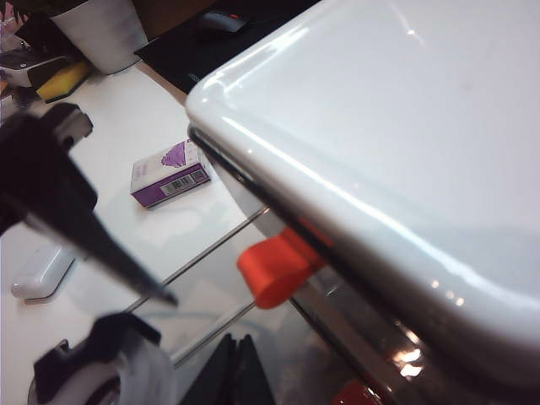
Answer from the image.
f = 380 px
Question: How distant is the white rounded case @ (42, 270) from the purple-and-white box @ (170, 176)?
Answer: 0.140m

